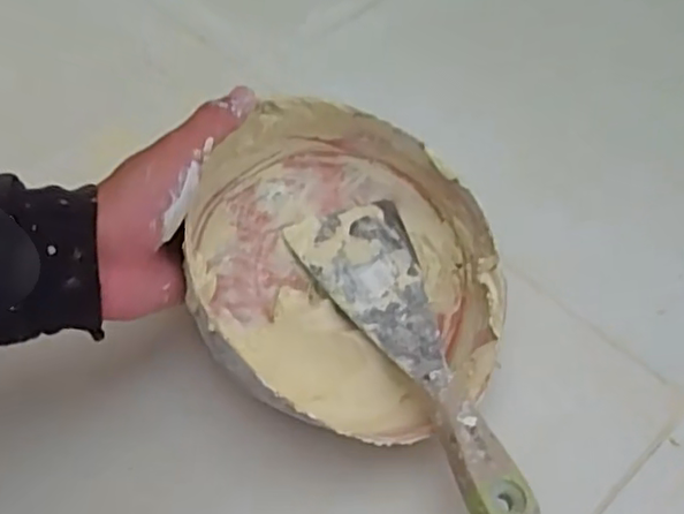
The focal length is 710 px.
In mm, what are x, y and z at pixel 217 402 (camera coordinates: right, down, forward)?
(-73, 85, 411)

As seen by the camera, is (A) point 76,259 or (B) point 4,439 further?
(B) point 4,439

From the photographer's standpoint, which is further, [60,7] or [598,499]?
[60,7]

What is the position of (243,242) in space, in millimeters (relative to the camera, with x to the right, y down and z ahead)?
(-57, -8, 408)

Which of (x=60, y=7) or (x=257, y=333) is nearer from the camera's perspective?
(x=257, y=333)

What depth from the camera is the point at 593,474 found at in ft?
1.24

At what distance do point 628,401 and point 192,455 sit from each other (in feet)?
0.82

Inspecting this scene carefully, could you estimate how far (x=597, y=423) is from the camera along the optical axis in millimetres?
394

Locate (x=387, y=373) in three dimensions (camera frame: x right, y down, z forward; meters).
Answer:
(0.025, 0.064, 0.389)

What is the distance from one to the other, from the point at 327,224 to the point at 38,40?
0.40 metres

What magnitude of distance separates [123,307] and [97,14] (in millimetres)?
421

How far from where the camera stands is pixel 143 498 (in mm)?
395

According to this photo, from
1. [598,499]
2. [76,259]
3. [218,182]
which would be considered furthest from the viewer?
[218,182]

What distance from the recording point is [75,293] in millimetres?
326

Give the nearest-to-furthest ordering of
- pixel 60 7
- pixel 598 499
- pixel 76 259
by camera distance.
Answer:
pixel 76 259 < pixel 598 499 < pixel 60 7

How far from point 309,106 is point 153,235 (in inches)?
4.81

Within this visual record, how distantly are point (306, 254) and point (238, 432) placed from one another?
109 millimetres

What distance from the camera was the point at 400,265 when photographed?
16.12 inches

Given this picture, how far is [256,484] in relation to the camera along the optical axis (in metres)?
0.39

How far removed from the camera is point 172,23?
642 mm

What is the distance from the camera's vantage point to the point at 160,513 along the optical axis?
1.283ft

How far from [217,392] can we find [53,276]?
5.08 inches

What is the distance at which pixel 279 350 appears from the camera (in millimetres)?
388
